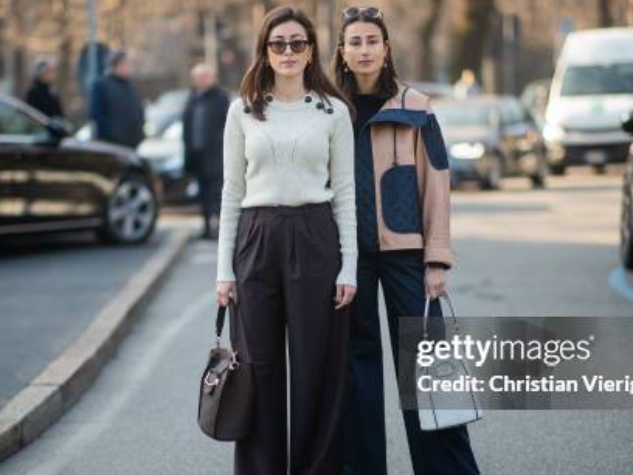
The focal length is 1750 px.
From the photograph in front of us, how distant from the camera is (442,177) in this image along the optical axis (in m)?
6.29

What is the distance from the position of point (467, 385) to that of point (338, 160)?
915mm

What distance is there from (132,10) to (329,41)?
634 centimetres

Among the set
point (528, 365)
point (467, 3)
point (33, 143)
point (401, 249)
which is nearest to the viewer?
point (401, 249)

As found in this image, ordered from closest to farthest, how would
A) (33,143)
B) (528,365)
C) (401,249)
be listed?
1. (401,249)
2. (528,365)
3. (33,143)

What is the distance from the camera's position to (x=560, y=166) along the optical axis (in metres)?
31.6

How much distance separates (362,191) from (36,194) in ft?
35.6

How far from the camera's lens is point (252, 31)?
62.9 metres

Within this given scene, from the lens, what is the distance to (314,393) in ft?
20.4

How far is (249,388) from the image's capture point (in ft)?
20.2

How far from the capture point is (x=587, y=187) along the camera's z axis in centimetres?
2927

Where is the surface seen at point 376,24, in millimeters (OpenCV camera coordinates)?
(212, -759, 6244)

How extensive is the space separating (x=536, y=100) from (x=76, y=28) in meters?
15.6

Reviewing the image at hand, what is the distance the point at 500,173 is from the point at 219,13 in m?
26.0

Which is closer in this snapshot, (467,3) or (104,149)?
(104,149)

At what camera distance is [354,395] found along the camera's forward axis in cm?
636

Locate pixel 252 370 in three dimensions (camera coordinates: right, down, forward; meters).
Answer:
(-0.23, 0.47, 6.21)

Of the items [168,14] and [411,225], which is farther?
[168,14]

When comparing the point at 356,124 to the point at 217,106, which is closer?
the point at 356,124

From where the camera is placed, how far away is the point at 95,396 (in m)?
9.54

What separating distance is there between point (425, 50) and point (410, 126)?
47069 mm

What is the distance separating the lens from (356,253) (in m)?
6.14

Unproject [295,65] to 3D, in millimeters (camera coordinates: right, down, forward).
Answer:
(-73, -596, 6101)
